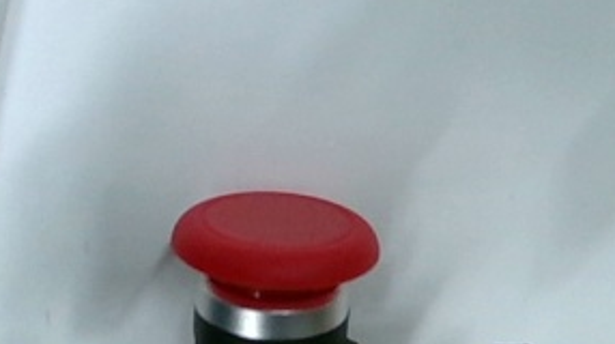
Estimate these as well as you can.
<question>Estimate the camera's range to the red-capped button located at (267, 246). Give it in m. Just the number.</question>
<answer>0.153</answer>
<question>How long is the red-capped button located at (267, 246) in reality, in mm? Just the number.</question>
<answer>39</answer>
